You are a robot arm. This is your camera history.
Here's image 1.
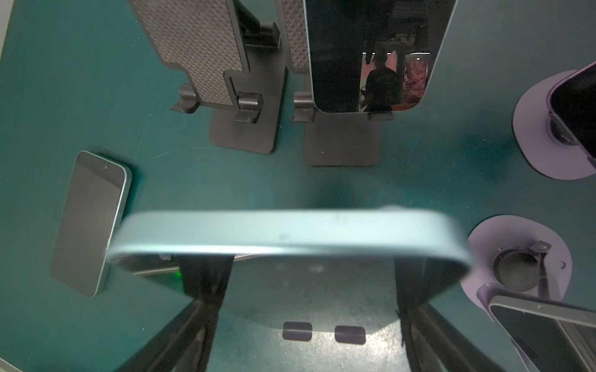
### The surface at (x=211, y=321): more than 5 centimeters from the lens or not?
yes

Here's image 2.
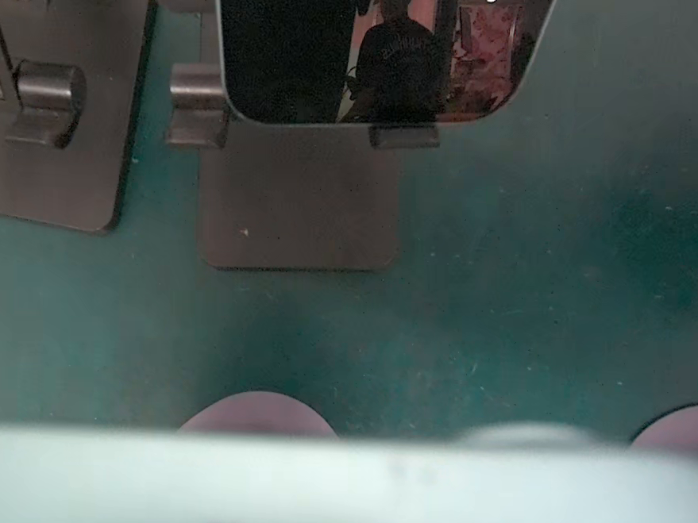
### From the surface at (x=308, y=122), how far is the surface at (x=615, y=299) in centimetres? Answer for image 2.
approx. 12.9 centimeters

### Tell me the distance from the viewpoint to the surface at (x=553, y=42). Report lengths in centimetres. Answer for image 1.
approx. 17.9 centimeters

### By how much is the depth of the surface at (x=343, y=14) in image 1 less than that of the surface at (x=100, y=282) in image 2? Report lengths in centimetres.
8.6 centimeters

